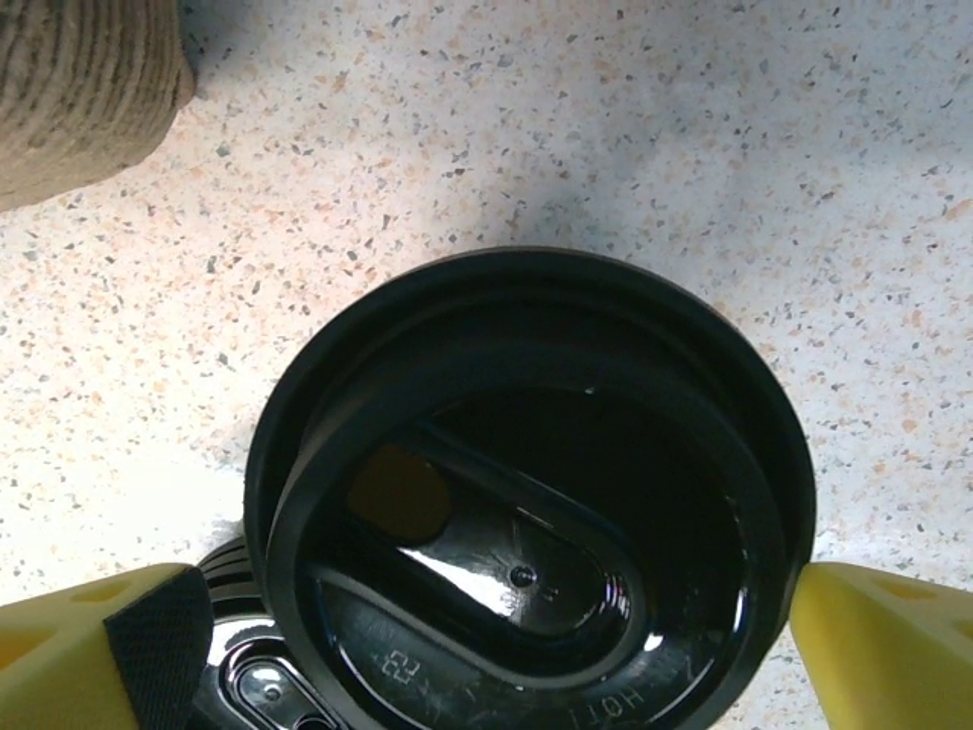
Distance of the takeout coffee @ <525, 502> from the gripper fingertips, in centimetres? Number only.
2.2
